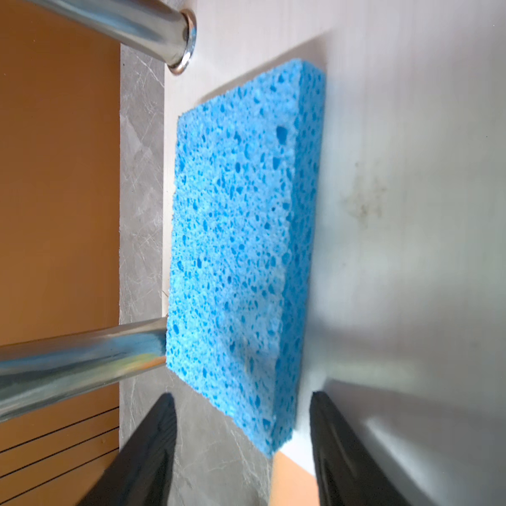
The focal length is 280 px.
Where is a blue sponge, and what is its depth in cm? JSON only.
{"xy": [248, 139], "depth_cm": 10.0}
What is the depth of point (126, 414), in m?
0.425
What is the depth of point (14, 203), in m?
0.380
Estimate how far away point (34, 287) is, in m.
0.406
